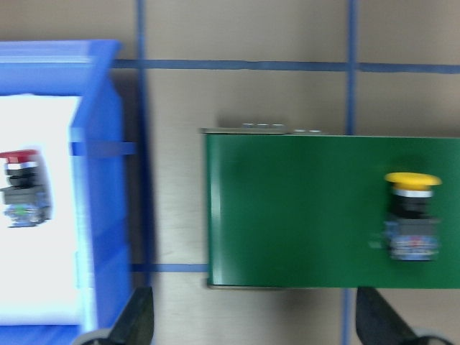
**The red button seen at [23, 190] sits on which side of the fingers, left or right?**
left

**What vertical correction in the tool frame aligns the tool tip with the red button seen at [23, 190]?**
0.7 inches up

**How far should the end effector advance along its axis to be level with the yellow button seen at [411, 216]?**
6.0 inches

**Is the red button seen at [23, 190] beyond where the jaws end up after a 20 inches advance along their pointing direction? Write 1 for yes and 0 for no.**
0

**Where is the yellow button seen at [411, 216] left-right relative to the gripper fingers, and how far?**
6.0 inches right

